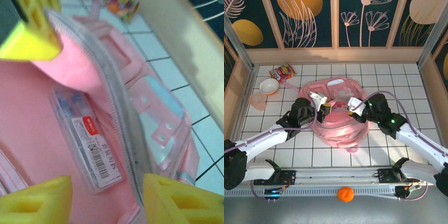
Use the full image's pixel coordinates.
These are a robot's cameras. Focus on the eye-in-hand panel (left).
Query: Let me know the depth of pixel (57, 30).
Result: About 0.124 metres
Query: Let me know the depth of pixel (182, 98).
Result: About 0.503 metres
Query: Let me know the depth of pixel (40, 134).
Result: About 0.183 metres
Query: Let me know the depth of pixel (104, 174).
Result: About 0.197 metres
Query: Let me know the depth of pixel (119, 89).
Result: About 0.113 metres
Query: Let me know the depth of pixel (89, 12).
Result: About 0.498 metres
